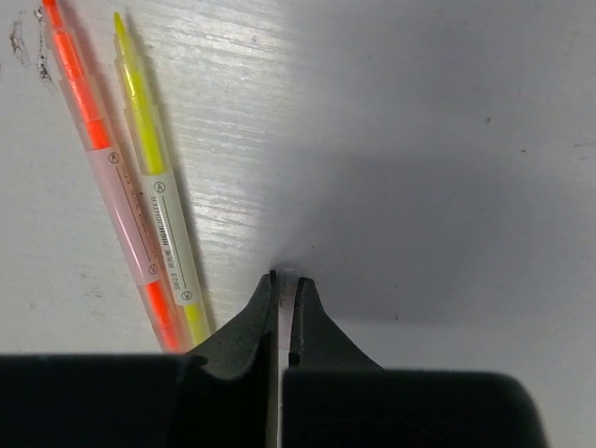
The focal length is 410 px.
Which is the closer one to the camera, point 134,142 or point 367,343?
point 134,142

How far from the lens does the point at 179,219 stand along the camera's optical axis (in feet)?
0.47

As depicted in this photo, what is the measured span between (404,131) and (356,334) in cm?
7.9

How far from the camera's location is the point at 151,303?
0.15m

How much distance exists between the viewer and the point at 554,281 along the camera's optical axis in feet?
0.47

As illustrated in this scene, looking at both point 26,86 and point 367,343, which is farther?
point 367,343

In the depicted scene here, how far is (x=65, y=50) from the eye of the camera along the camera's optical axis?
119 mm

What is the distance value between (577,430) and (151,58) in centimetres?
22.2

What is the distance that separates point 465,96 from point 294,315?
8.3 cm

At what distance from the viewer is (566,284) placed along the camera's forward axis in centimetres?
14.5

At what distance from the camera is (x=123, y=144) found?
0.447 ft

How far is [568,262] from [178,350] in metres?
0.15

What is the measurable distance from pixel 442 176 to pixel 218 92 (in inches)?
3.00

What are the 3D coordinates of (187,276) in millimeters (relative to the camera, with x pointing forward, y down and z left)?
(149, 19, 40)

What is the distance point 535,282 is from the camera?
145 mm

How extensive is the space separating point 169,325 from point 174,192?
0.05 meters

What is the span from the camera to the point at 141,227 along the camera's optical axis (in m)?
0.14

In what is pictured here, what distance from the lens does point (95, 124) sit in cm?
12.9

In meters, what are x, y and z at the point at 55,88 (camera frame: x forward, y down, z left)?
(0.130, -0.042, 0.076)

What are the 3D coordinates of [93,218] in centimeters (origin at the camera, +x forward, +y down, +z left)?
(14.6, -0.2, 7.2)
